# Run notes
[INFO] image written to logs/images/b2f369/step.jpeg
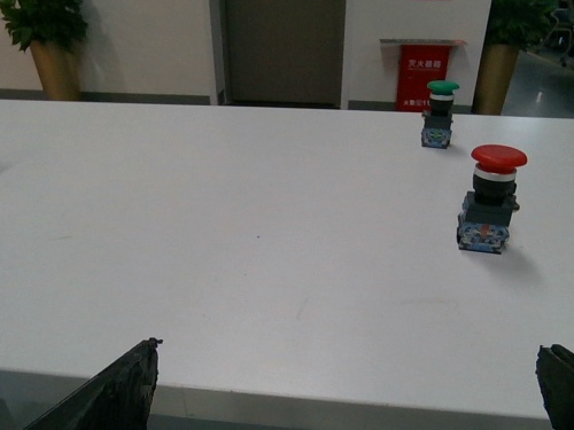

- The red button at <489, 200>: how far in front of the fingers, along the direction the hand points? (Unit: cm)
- 22.6 cm
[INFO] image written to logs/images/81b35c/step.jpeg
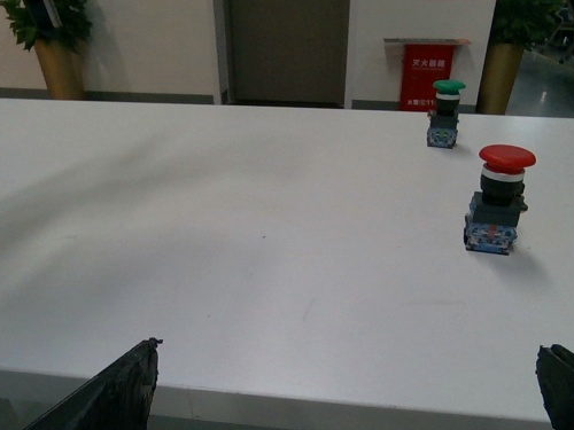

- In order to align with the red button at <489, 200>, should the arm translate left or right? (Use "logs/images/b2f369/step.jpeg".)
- right
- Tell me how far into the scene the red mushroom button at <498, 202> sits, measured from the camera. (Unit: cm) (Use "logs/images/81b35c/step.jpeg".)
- 32.4 cm
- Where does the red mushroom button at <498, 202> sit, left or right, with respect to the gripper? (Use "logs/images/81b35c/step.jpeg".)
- right
